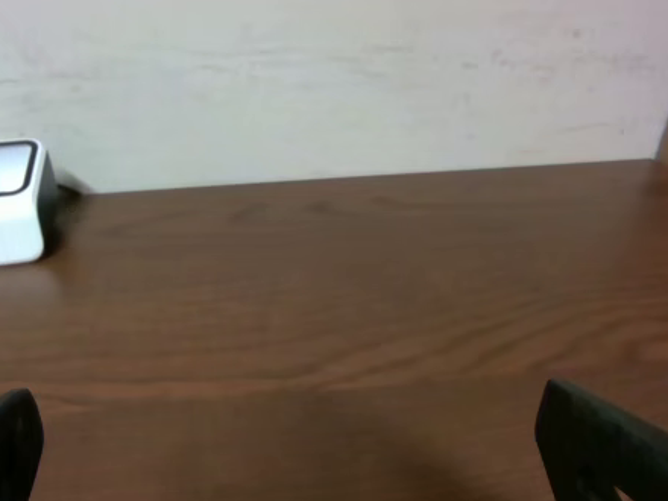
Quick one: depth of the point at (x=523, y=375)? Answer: approximately 0.34 metres
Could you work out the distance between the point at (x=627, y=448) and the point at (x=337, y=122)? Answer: approximately 0.55 metres
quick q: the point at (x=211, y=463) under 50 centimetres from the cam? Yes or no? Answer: yes
